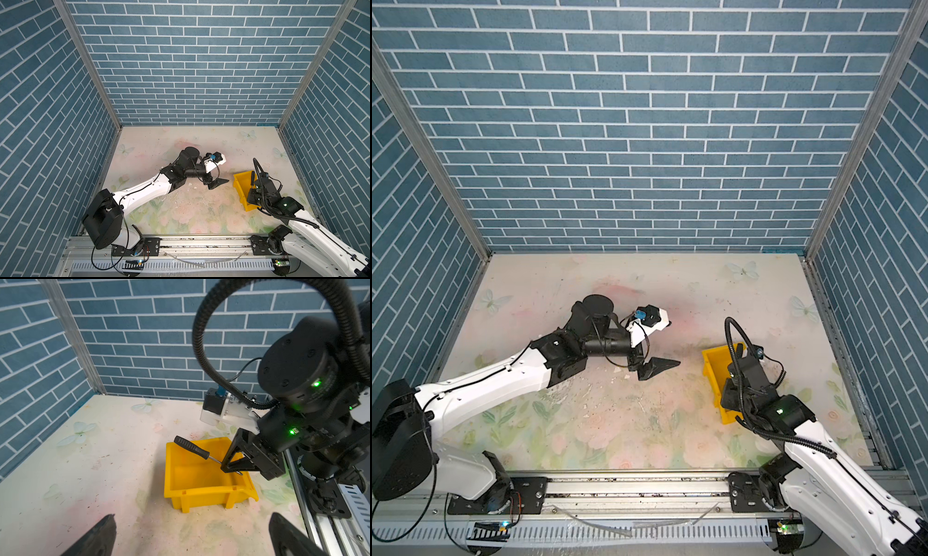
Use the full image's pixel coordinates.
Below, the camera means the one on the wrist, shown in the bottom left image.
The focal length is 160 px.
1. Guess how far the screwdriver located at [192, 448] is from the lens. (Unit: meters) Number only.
0.294
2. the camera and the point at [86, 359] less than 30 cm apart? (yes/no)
No.
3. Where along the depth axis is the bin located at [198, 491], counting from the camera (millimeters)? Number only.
263
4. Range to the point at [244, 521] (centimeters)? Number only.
29.2
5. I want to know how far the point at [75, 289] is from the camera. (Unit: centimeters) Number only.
52.2
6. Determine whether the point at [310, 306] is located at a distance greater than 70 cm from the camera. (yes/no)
No.
